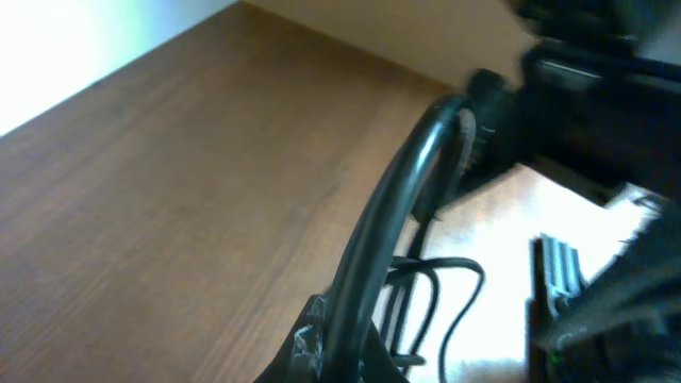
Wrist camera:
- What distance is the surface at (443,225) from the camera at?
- 0.521 metres.
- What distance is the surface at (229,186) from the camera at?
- 0.478 metres.
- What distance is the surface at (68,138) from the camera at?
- 0.466 metres.
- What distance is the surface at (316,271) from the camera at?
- 0.427 metres.
